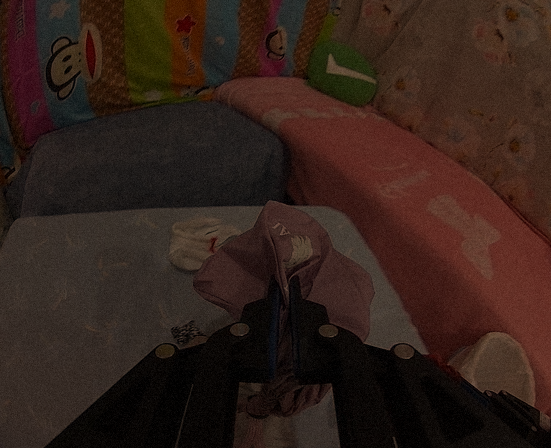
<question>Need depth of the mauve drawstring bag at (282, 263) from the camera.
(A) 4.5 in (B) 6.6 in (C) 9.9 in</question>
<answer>(A) 4.5 in</answer>
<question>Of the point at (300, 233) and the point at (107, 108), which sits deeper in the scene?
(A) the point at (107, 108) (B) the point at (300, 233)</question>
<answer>(A) the point at (107, 108)</answer>
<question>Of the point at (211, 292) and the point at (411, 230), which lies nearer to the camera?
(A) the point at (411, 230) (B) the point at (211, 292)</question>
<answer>(B) the point at (211, 292)</answer>
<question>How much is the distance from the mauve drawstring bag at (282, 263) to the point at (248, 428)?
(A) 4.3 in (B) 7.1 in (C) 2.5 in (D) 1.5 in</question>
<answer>(B) 7.1 in</answer>
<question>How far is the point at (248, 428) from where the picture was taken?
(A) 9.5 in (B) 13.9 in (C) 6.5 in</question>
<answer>(C) 6.5 in</answer>
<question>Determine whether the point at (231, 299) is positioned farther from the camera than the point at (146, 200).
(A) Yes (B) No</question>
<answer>(B) No</answer>
